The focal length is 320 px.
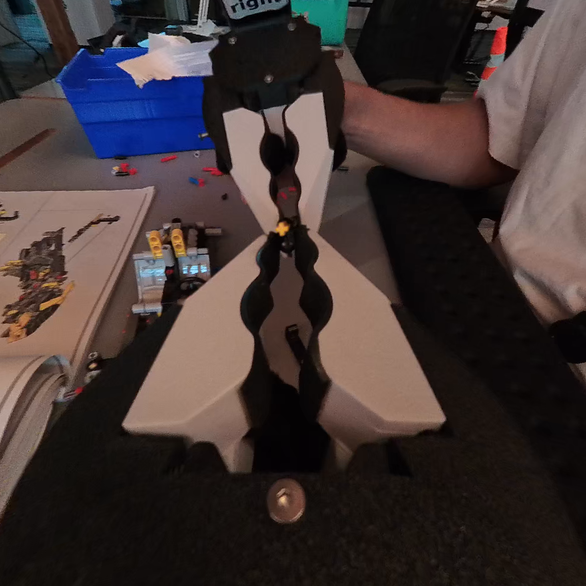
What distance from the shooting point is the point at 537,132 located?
30.3 cm

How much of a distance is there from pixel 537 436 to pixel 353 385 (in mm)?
181

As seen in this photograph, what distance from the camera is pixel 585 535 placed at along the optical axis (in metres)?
0.158

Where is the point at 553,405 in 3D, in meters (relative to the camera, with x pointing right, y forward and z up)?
(0.159, 0.201, -0.068)

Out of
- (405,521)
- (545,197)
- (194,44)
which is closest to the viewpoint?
(405,521)

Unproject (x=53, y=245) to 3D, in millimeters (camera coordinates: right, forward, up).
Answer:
(-238, 316, 48)

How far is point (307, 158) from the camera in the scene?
187mm

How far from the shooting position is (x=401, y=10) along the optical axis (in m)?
1.077

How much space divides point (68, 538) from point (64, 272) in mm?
303

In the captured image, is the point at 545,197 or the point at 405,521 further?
the point at 545,197

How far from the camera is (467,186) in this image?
1.211 feet

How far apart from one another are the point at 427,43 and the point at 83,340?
130.1 centimetres

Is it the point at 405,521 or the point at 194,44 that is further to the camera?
the point at 194,44

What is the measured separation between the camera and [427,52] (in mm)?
1020

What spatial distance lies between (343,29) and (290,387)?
4.564 ft

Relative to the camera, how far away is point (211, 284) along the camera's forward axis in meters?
0.104

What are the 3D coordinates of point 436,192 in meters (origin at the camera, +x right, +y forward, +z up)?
(0.171, 0.378, 0.120)

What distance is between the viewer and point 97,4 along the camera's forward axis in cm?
387.4

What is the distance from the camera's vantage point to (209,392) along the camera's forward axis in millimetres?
72

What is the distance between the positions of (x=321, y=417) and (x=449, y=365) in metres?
0.033

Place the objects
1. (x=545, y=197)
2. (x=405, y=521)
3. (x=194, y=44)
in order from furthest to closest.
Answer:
1. (x=194, y=44)
2. (x=545, y=197)
3. (x=405, y=521)

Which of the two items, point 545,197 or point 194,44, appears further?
point 194,44

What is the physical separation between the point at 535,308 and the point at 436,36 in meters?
1.131
